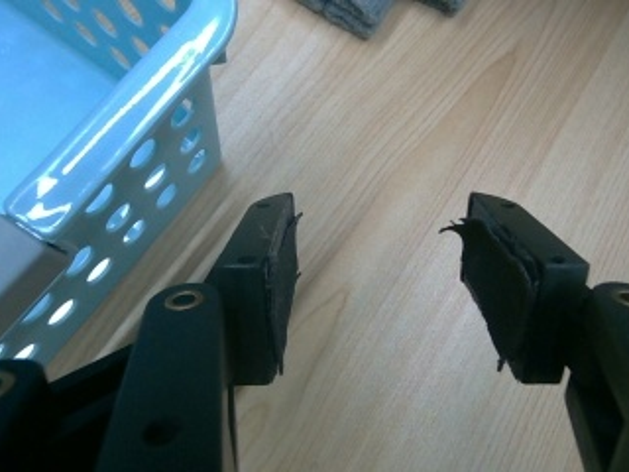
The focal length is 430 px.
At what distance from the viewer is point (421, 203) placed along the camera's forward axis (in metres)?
0.173

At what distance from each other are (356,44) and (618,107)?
0.433 ft

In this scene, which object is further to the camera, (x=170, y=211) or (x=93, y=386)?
(x=170, y=211)

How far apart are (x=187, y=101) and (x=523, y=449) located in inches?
6.40

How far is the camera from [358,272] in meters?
0.163

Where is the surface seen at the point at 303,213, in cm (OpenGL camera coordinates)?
(-0.4, 0.9, -16.8)

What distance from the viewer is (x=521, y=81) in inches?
7.66

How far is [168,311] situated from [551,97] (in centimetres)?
19.9

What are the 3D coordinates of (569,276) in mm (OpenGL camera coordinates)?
(45, -7, -72)

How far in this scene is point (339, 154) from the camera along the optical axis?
176 mm

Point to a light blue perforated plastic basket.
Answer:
(148, 156)

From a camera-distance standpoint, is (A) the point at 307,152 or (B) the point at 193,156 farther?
(A) the point at 307,152

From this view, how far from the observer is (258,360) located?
83 millimetres

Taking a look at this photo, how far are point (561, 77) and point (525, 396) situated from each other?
150 mm

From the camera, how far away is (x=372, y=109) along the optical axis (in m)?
0.183

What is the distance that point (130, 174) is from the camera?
0.113 m

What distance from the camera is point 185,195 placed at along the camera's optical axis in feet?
0.509

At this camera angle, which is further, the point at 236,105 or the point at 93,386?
the point at 236,105
